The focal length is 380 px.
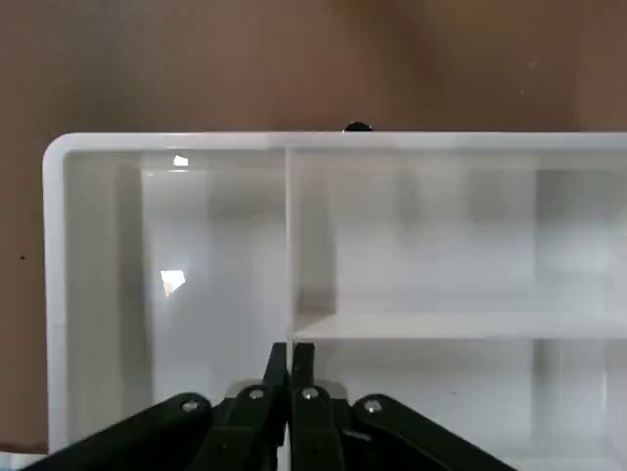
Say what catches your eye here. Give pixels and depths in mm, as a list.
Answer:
- partition (412, 245): 168 mm

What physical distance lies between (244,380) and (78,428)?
64 mm

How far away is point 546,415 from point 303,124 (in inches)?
9.61

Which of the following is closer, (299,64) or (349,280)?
(349,280)

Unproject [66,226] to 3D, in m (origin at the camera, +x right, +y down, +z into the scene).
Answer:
(-0.088, -0.005, 0.134)

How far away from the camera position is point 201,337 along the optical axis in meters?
0.17

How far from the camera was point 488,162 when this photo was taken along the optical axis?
0.16 metres

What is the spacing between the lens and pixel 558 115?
1.037 feet

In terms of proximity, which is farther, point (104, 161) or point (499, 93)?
point (499, 93)

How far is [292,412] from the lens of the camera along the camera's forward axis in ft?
0.33

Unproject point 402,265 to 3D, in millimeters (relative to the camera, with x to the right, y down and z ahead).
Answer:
(39, 11, 169)

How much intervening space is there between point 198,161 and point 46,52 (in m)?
0.24

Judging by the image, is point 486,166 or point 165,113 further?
point 165,113

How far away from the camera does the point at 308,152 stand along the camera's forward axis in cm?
14.9

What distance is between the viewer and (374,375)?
17.0 cm

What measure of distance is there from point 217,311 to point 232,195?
2.01 inches

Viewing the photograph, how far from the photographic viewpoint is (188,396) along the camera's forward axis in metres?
0.11

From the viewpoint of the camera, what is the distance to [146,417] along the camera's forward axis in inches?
3.87
